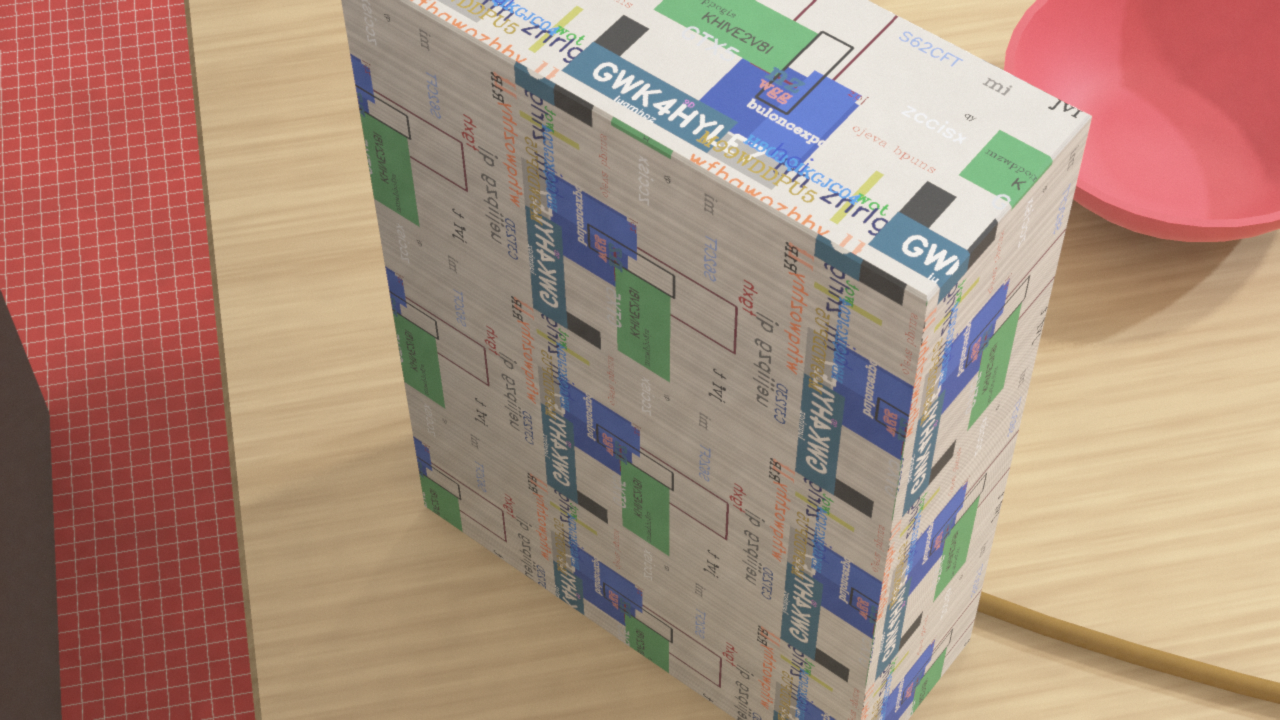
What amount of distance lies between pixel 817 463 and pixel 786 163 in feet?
0.25

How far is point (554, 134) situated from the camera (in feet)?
1.47

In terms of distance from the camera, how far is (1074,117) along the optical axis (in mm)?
431

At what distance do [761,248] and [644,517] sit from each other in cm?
13.3

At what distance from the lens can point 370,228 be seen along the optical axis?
2.287 ft

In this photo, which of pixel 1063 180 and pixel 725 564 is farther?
pixel 725 564

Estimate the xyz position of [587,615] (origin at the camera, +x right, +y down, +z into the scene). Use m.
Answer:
(-0.015, 0.072, 0.609)

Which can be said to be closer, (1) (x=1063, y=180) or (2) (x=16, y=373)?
(1) (x=1063, y=180)

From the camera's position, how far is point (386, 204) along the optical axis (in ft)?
1.70

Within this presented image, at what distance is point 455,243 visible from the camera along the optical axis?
1.673 ft

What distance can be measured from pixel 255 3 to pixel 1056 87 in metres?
0.28

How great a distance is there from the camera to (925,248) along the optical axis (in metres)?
0.41

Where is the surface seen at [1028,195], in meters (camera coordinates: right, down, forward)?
(0.076, -0.032, 0.423)

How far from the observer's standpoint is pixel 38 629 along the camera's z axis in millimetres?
1312

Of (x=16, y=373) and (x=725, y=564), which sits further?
(x=16, y=373)

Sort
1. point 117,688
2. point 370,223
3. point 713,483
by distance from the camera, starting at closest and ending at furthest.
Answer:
point 713,483 → point 370,223 → point 117,688

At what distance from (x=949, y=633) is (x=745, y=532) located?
0.09 m

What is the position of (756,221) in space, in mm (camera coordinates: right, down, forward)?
(23, -27, 423)

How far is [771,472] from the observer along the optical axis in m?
0.49

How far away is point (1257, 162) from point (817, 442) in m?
0.30

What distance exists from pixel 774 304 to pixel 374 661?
21.6 cm

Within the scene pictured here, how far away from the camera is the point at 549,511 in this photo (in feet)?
1.90

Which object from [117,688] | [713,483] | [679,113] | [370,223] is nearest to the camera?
[679,113]
